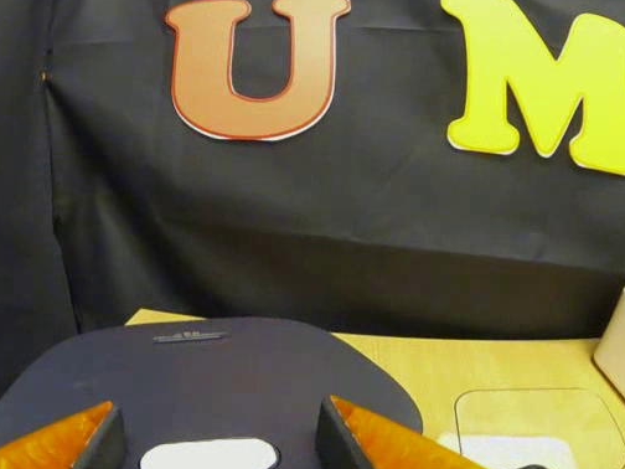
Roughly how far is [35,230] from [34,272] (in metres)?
0.097

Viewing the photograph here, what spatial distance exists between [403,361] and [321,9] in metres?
0.614

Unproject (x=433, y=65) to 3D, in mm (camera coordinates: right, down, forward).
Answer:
(184, -271, 500)

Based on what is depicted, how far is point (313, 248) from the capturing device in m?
0.591

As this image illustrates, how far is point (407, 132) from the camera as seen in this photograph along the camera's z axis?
533mm

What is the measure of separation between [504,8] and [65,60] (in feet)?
2.484

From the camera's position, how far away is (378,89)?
1.730 feet

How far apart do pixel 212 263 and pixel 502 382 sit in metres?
0.508

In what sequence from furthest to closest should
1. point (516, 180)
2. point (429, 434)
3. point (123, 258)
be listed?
1. point (123, 258)
2. point (516, 180)
3. point (429, 434)

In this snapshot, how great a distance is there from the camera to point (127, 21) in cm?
54.8

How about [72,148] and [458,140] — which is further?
[72,148]

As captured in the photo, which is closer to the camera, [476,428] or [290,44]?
[476,428]

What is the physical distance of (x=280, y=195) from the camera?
578 mm

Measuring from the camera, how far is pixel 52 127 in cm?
59.8

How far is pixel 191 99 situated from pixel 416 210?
1.274ft

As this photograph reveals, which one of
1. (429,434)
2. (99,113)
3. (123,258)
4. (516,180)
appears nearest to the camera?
(429,434)

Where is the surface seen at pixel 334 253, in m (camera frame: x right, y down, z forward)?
(0.033, 0.032, 0.590)

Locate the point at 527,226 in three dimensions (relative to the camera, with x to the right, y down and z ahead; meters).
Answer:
(0.326, -0.016, 0.528)

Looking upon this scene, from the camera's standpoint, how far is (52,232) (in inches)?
24.96

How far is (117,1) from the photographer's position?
54.1 centimetres

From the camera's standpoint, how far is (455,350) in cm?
58.8

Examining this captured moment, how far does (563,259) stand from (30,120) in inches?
37.52

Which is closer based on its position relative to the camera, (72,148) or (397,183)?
(397,183)
